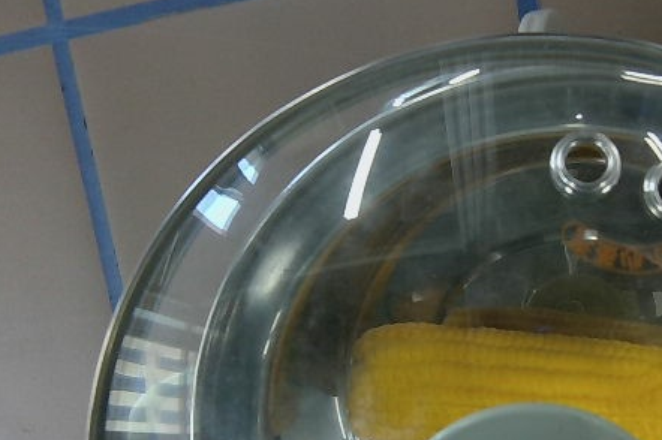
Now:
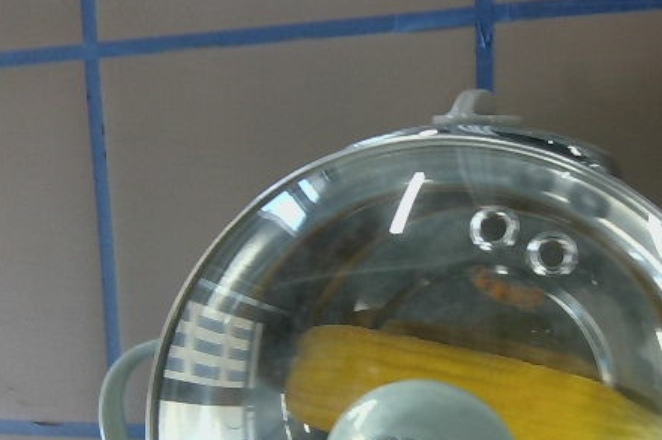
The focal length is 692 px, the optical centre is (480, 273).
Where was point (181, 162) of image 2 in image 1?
[181, 151]
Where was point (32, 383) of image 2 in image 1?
[49, 422]
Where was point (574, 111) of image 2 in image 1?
[643, 31]
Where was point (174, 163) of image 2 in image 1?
[173, 154]
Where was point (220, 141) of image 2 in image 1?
[223, 120]
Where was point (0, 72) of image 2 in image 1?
out of view
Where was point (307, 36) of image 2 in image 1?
out of view
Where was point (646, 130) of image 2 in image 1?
out of view
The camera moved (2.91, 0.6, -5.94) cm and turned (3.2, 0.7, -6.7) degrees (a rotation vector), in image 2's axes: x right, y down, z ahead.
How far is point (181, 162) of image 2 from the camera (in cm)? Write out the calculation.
Same point in image 1: (181, 151)
Lens distortion: small
Without the rotation = (181, 151) rotated by (-3.2, -0.7, 6.7) degrees = (188, 156)
Parallax in x = 188 - 181 = 7 px, too small to triangulate
Estimated depth ~ 41.6 cm
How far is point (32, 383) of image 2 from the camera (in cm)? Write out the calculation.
Same point in image 1: (49, 422)
Lens distortion: small
Without the rotation = (49, 422) rotated by (-3.2, -0.7, 6.7) degrees = (15, 411)
Parallax in y = 411 - 383 = 28 px
Pixels from centre = 411 - 273 = 138 px
Depth = (focal length * move down - pixels from centre * move ahead) / parallax = (692 * 0.6 - 138 * (-5.94)) / 28 = (415.2 - (-819.72)) / 28 = 1234.92 / 28 = 44.1 cm
